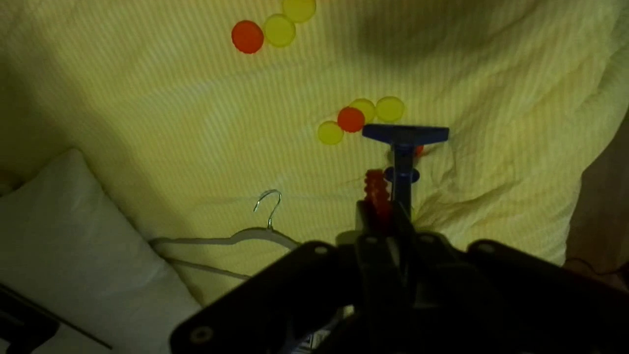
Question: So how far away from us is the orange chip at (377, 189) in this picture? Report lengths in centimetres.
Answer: around 16.9cm

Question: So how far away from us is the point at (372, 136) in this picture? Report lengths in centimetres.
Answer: around 43.0cm

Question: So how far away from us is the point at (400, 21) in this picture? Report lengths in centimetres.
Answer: around 34.3cm

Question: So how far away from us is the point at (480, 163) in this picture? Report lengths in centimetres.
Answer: around 39.8cm

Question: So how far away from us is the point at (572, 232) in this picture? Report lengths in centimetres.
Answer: around 153.2cm

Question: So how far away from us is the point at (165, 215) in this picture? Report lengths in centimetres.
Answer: around 56.6cm

